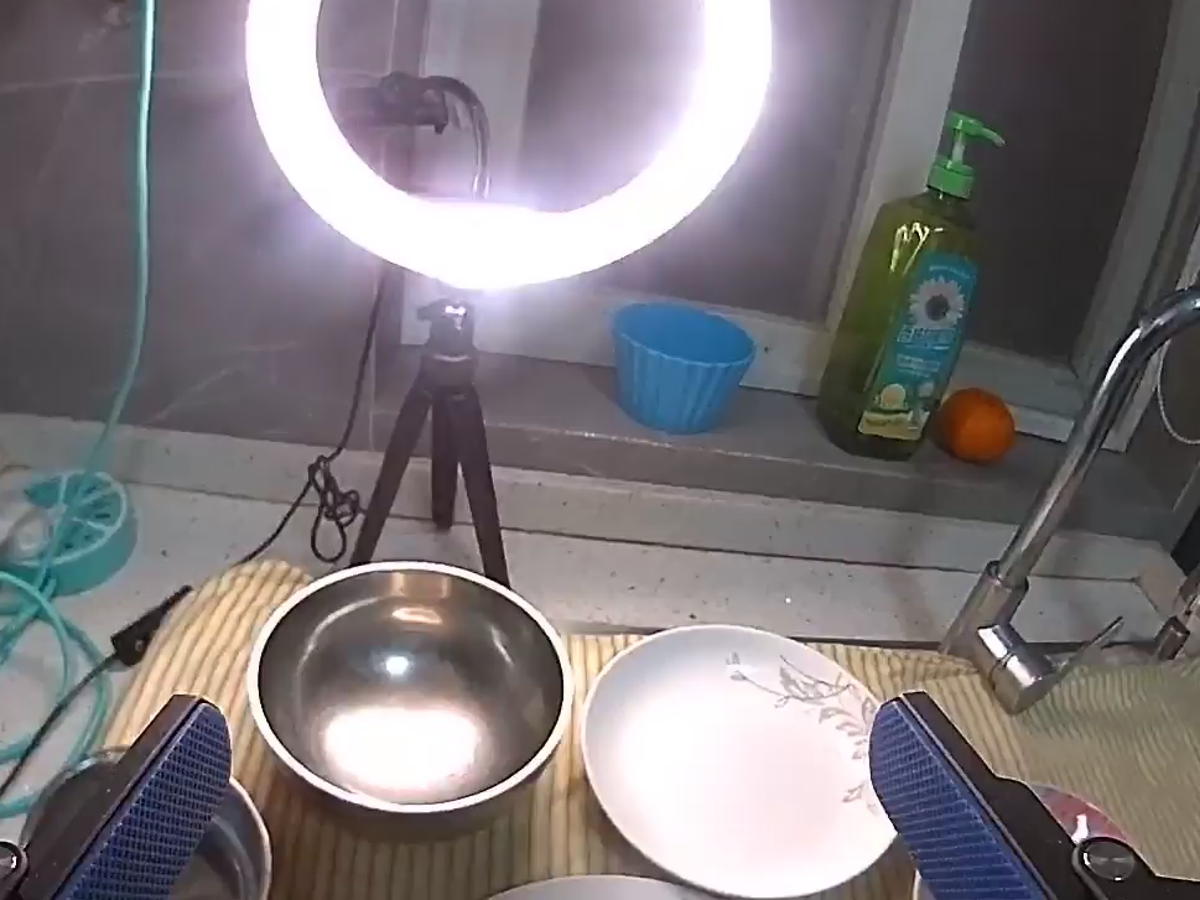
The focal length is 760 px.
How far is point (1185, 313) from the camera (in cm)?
31.8
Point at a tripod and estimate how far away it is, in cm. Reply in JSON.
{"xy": [445, 400], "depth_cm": 44.0}
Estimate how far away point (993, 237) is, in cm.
63.5
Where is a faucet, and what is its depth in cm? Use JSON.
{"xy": [982, 635], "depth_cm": 45.8}
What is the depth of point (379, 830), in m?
0.285
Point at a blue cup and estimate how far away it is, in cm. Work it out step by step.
Pixel: (679, 362)
Edges: (617, 367), (747, 367)
Span in pixels = 747 - 617 = 130 px
True span ~ 9.6 cm
Distance from the camera = focal length * true span / span in pixels = 760 * 9.6 / 130 = 56.1 cm
